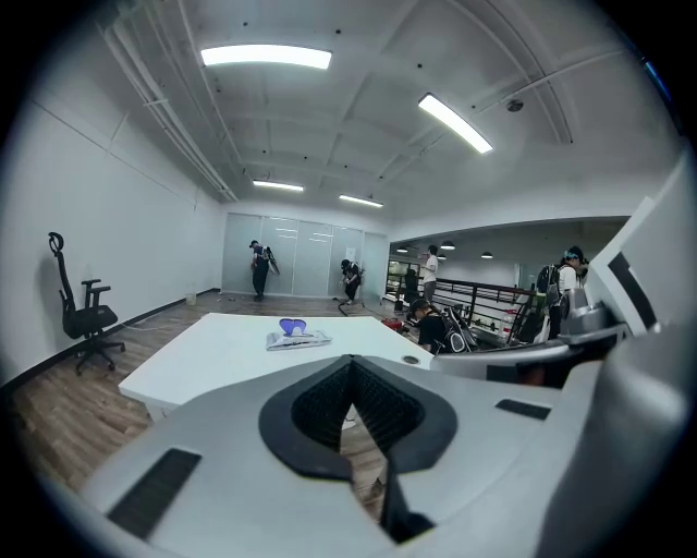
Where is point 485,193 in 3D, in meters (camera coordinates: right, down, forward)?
(2.534, -1.577, 2.327)

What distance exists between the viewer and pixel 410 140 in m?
2.568

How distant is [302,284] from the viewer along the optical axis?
477.4 cm

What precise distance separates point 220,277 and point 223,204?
84.69 inches

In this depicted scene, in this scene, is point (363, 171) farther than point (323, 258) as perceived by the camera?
No

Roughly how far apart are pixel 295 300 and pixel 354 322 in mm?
3764

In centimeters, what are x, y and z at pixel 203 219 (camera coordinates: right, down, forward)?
(-347.9, -141.4, 306.6)

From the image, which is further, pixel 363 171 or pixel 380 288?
pixel 380 288

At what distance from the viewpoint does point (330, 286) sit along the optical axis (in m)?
5.062

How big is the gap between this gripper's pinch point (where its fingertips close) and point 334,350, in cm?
45.5

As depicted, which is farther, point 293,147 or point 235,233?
point 235,233

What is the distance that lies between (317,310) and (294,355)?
323.9 centimetres

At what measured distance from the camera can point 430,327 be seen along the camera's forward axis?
1267 mm

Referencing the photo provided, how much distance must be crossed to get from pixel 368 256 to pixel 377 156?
301.5 centimetres

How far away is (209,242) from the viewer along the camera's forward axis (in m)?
3.488

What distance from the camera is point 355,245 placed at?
5.269 metres

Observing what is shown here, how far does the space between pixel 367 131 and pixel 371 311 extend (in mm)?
3951

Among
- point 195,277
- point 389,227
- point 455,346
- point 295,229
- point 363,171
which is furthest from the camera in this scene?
point 389,227

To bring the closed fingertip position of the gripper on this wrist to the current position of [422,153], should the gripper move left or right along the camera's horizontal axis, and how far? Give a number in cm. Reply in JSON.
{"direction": "right", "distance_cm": 113.5}

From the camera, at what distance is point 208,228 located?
11.035ft

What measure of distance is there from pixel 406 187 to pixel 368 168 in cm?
134.6

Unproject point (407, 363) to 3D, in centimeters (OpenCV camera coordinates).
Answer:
(18.7, 26.7, 46.7)

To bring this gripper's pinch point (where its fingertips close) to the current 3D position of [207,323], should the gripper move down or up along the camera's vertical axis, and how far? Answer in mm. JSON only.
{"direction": "down", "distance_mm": 132}

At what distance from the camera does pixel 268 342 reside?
48.8 centimetres

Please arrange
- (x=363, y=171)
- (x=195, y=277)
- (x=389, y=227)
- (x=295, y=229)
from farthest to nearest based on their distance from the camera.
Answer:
(x=389, y=227) → (x=295, y=229) → (x=363, y=171) → (x=195, y=277)

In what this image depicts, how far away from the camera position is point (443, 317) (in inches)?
47.58

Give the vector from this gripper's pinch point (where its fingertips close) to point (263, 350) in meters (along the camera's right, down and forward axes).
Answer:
(-0.273, 0.171, 0.346)
